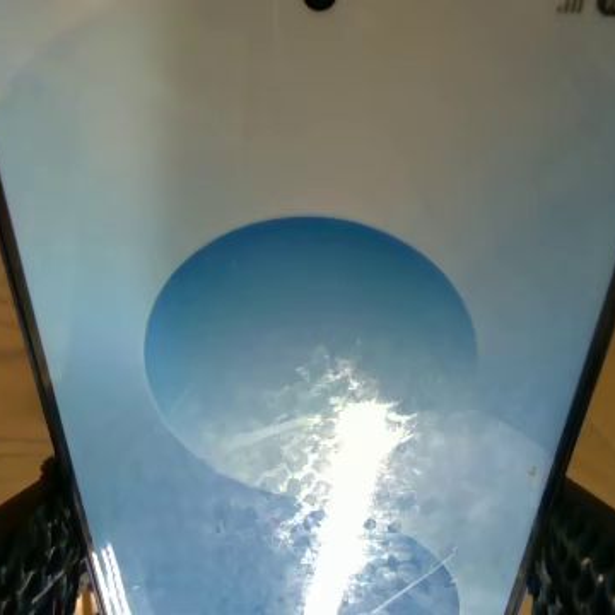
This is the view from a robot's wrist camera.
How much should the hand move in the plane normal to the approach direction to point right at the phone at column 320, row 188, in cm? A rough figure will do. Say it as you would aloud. Right zero centimetres and up six centimetres
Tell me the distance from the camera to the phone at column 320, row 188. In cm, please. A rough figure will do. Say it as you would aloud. Seven centimetres
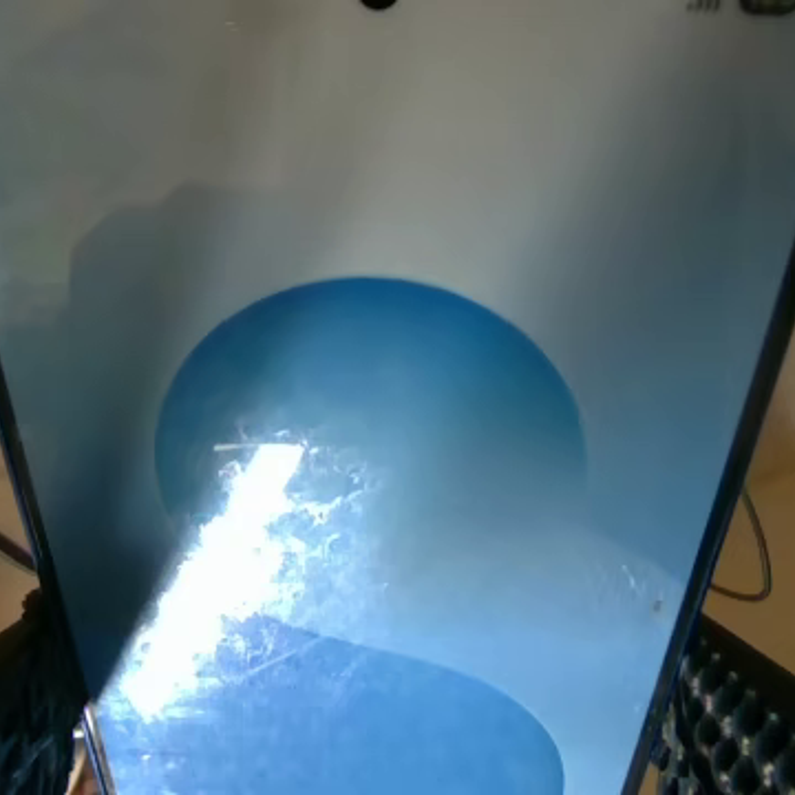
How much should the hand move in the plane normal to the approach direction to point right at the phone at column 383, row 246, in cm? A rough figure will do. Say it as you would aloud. Right zero centimetres and up five centimetres
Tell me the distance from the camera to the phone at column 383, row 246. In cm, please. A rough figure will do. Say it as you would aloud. Seven centimetres
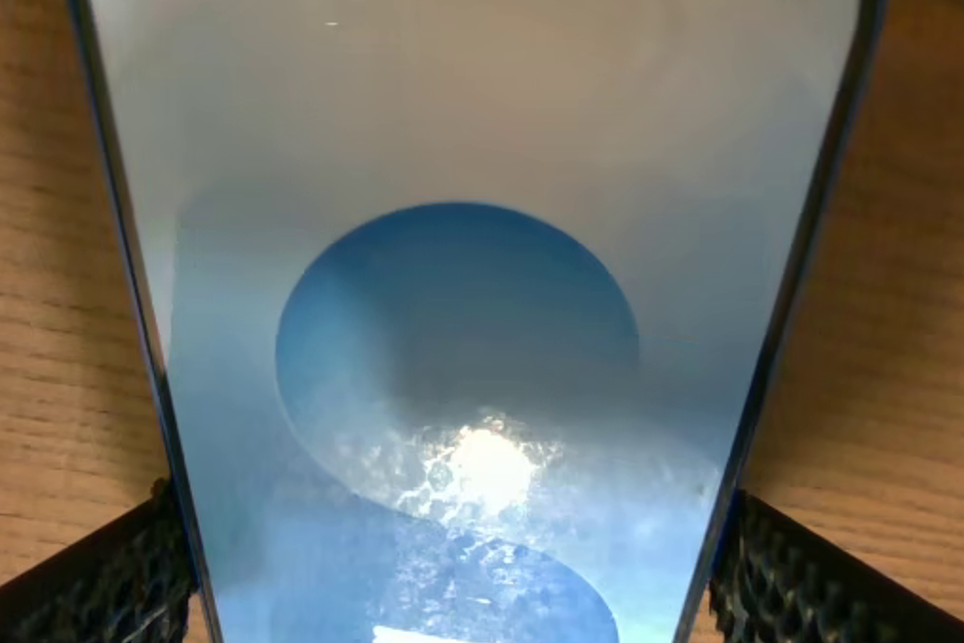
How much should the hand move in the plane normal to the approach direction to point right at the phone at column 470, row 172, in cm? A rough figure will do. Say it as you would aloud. Right zero centimetres and up six centimetres
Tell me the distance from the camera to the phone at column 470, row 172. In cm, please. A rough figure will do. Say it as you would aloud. Seven centimetres
